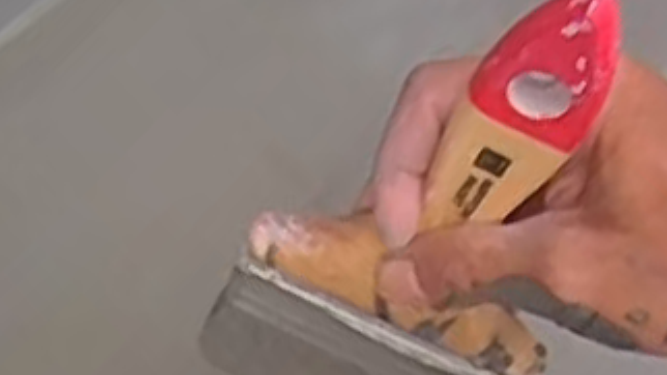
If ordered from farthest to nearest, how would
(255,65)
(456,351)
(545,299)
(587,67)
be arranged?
(255,65) → (456,351) → (545,299) → (587,67)

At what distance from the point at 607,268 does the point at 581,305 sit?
0.01 metres

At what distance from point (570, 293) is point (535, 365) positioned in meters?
0.08

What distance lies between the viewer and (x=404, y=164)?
1.098 feet

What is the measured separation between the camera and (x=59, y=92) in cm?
63.2

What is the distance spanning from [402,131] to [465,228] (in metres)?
0.03

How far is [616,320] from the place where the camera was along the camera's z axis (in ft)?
1.01

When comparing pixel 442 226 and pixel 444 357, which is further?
pixel 444 357

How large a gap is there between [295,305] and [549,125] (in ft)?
0.42

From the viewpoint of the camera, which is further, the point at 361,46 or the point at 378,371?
the point at 361,46

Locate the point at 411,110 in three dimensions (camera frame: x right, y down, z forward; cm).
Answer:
(2.1, -2.0, 33.0)

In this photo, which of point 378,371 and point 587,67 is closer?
point 587,67

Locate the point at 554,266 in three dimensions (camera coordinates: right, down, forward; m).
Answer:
(0.055, 0.020, 0.309)

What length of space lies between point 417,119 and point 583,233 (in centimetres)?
5.4

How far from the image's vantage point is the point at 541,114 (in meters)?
0.30

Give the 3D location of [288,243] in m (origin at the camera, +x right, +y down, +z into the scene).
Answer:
(-0.014, 0.017, 0.382)

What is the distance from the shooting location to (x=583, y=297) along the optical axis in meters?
0.31

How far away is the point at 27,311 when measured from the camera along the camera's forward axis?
542 mm

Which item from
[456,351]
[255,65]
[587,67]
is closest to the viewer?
[587,67]

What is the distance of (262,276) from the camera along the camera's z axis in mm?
394

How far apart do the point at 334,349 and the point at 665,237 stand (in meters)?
0.14

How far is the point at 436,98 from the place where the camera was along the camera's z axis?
0.33 meters

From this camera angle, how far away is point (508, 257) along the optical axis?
0.32m
